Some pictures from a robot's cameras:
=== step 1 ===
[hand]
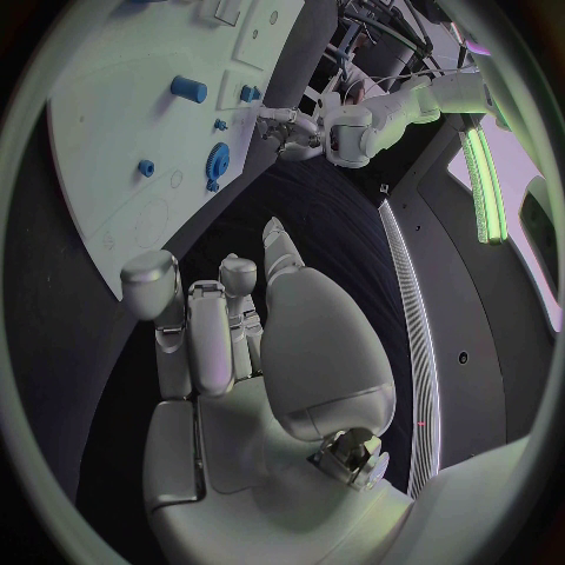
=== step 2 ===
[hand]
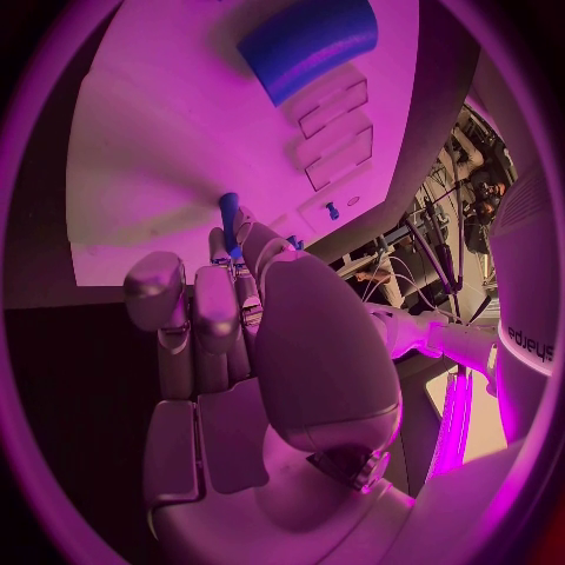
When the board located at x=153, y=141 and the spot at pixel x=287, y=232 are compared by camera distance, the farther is the spot at pixel x=287, y=232.
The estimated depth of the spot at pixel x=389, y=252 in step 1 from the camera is 2.00m.
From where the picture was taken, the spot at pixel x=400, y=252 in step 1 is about 1.99m away.
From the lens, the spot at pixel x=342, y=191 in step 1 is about 1.94m away.
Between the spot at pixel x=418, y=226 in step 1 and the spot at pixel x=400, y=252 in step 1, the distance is 0.45m.
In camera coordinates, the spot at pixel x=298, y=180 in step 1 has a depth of 1.43m.
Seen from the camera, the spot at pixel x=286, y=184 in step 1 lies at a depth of 1.29m.
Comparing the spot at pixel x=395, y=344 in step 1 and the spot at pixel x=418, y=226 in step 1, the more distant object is the spot at pixel x=418, y=226 in step 1.
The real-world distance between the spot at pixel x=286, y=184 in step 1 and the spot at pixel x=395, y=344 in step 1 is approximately 1.49m.
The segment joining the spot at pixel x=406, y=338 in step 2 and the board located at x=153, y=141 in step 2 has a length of 0.48m.
